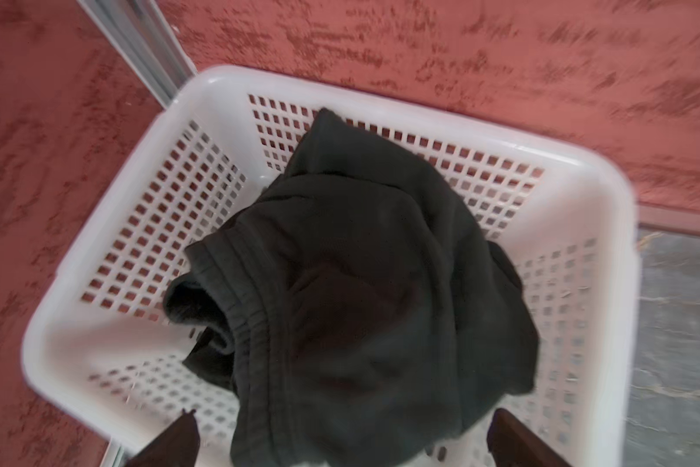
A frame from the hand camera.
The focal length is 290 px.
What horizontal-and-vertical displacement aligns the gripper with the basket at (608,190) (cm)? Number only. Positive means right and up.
17.2, 4.0
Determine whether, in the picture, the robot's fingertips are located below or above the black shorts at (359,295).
below
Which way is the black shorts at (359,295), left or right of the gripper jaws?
right
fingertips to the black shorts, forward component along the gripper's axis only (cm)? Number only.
10.2
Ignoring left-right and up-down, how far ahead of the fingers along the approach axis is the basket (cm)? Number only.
12.4
